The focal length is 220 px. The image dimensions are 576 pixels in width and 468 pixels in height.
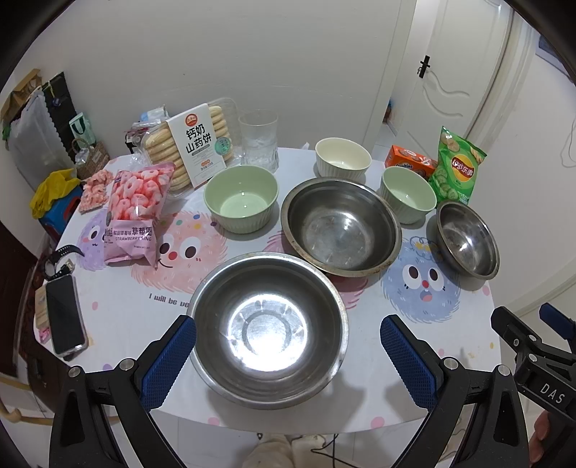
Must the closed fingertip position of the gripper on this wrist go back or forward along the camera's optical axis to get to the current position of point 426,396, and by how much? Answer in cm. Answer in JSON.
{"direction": "back", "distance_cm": 7.3}

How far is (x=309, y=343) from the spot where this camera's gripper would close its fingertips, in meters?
0.164

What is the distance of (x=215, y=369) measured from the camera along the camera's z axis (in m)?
0.213

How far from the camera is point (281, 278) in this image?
0.285m

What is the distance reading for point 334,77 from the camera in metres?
0.718

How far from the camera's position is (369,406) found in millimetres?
225

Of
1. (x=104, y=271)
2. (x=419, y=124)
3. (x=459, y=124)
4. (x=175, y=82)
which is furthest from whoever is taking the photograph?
(x=419, y=124)

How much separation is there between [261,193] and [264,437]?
0.853 metres

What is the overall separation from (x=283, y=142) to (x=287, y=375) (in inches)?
41.99

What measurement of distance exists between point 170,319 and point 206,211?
0.193m

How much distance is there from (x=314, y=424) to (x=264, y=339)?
132mm

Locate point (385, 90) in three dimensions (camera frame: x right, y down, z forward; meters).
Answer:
(0.430, -0.726, 0.725)

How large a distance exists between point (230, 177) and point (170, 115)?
2.994 feet

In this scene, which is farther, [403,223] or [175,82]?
[175,82]

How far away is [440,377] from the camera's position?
0.057m

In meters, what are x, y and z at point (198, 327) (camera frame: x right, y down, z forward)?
(-0.105, 0.087, 0.230)

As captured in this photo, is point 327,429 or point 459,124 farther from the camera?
point 459,124

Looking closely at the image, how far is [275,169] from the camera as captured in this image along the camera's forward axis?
42.8 centimetres

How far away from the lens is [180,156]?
0.333 meters

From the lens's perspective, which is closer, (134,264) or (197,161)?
(134,264)

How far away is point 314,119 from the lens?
91.3 cm

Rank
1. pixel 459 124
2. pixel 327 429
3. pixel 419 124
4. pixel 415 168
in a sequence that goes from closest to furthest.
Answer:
pixel 327 429 → pixel 415 168 → pixel 459 124 → pixel 419 124

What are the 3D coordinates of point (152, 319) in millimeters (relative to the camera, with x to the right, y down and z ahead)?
(-197, 97, 266)

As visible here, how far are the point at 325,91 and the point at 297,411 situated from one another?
107.6 cm

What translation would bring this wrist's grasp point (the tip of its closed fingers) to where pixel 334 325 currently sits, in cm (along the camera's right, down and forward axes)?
(5.3, 5.1, 11.6)

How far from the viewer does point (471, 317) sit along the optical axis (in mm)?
289

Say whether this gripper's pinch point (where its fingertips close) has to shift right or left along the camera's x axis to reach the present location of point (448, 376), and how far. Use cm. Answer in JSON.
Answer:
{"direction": "right", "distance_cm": 5.9}
